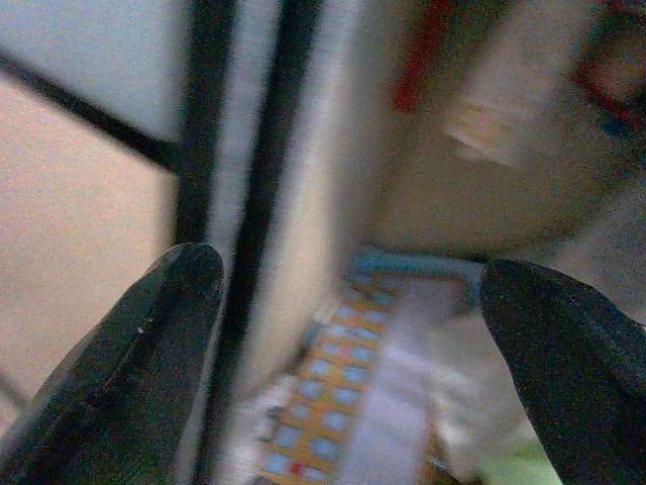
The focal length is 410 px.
The range from the camera to pixel x=342, y=471 is 52.1 cm.
For pixel x=413, y=213 versus pixel x=143, y=311, the deeper object is pixel x=413, y=213.
Between pixel x=265, y=450 and pixel x=603, y=297, the more distant from the lens is pixel x=265, y=450.
From the viewpoint of this photo, pixel x=405, y=182 is 77.8 cm away.
From where the picture was taken, pixel x=629, y=451 is about 5.9 cm away.
The real-world distance between pixel x=603, y=297 and pixel x=342, y=471 is approximately 52.8 cm.
